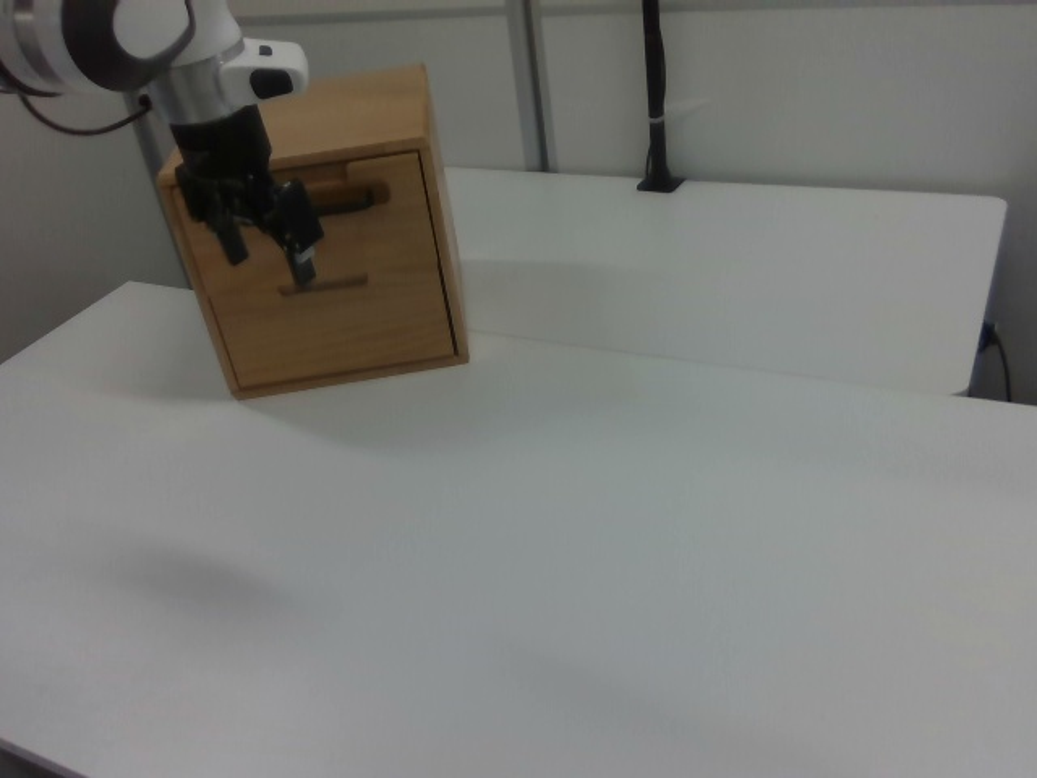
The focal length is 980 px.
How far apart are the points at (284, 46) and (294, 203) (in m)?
0.129
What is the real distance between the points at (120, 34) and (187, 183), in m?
0.237
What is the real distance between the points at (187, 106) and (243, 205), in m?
0.102
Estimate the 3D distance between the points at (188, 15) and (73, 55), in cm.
9.5
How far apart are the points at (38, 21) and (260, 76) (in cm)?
17.3
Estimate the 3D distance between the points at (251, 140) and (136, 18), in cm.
16.0
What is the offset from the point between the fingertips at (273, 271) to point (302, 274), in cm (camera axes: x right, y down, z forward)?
3.6, 0.7, -3.8
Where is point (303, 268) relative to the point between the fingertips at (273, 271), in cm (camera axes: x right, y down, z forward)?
3.9, 0.2, -4.5
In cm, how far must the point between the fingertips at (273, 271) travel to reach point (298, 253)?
6.7
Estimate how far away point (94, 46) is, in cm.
66.7
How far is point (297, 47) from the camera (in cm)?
82.8
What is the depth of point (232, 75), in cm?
78.1
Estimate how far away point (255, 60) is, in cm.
78.9
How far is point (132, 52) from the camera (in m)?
0.684
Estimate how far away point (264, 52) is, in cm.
80.5
